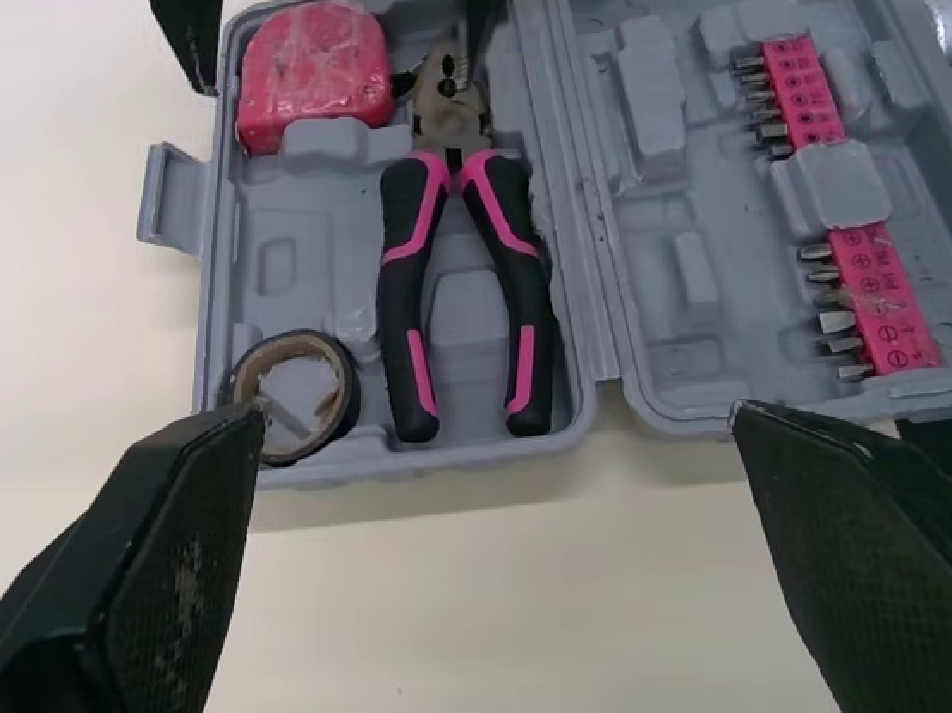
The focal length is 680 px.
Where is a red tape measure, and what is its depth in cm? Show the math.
Pixel: (313, 81)
Edges: (240, 91), (388, 52)
Size in the image = √((388 - 240)² + (91 - 52)²) = 153 px
Physical size ≈ 5.8 cm
Depth = focal length · physical size / size in the image = 680 · 5.8 / 153 = 25.8 cm
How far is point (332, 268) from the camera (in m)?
0.232
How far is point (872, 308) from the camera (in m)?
0.189
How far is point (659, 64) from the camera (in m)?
0.232
